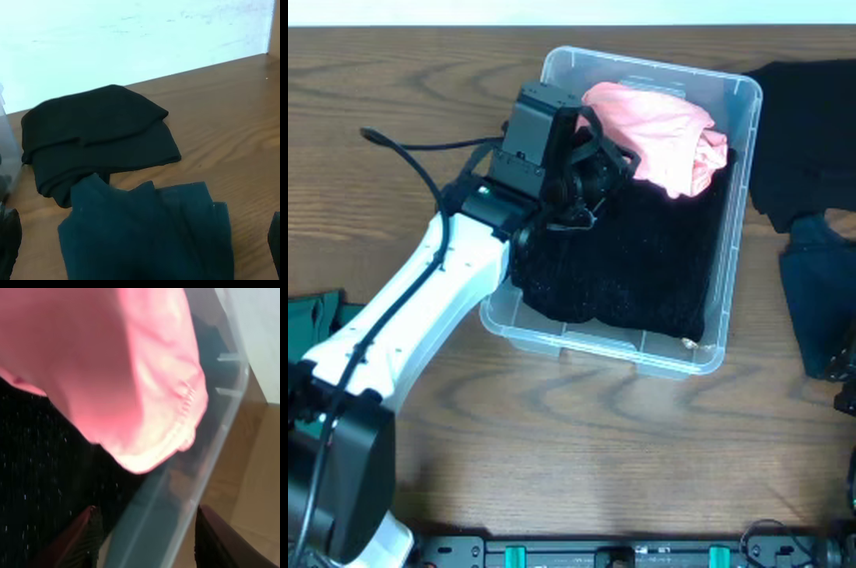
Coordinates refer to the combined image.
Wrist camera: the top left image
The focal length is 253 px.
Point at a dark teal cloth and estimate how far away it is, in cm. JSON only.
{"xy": [146, 229], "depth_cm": 24.0}
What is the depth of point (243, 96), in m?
0.482
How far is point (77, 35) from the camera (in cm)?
50.4
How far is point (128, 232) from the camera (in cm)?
23.8
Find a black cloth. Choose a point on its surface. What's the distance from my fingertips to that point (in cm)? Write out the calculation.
Where the fingertips would meet: at (143, 231), depth ≈ 9.5 cm
Black cloth: at (95, 133), depth ≈ 37.3 cm
Ahead = object depth - fingertip depth = 37.3 - 9.5 = 27.8 cm
Right of the fingertips ≈ -7.2 cm
Down from the fingertips ≈ -4.3 cm
Straight-line distance = sqrt(ahead^2 + right^2 + down^2) = sqrt(27.8^2 + (-7.2)^2 + (-4.3)^2) = 29.0 cm
